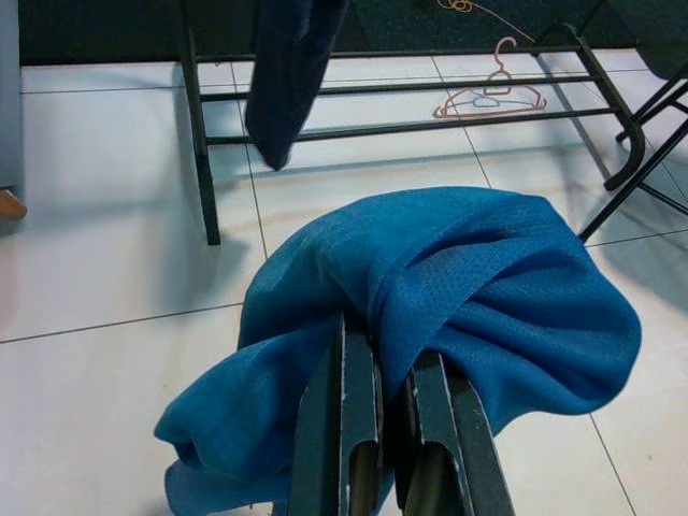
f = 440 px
Can you measure point (269, 66) to the folds @ (452, 280) (millimetres)? No need to be exact. Leave out the unit. 482
Depth estimate for the folds @ (452, 280), please. In millimetres, please. No need to be exact. Leave out the unit. 86
I need to know if point (441, 472) is closer than 200 mm to the camera. (Y/N) Y.
How far from the camera would you say point (269, 66) is (millimetres)? No need to be exact. Leave out the unit. 500
Is point (533, 337) further away from the camera than point (65, 25)? (Y/N) N.
If I'm looking through this camera, how far away is point (603, 369) (millimetres)? No need to be exact. Leave out the unit. 97
Which object has the greater depth, point (393, 359) or point (328, 29)? point (328, 29)
